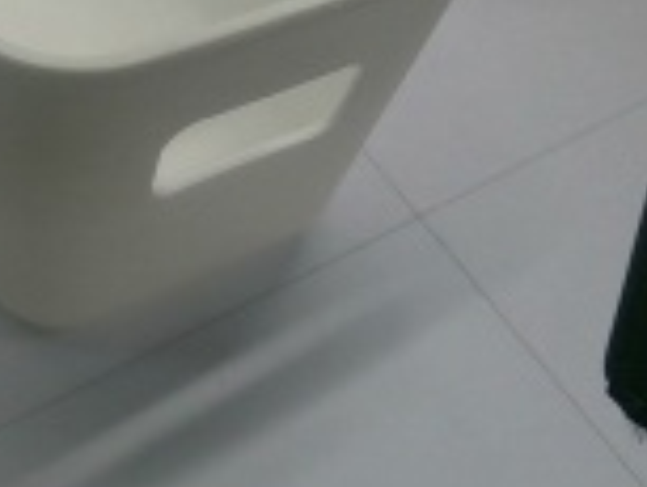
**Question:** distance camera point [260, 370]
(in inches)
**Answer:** 8.2 in

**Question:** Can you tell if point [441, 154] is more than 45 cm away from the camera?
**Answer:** no

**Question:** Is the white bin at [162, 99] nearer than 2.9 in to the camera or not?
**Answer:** no

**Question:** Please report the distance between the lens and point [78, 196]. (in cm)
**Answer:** 14.7 cm

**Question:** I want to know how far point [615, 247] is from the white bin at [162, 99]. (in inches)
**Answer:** 6.2 in

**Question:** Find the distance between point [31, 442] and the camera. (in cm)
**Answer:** 18.4 cm

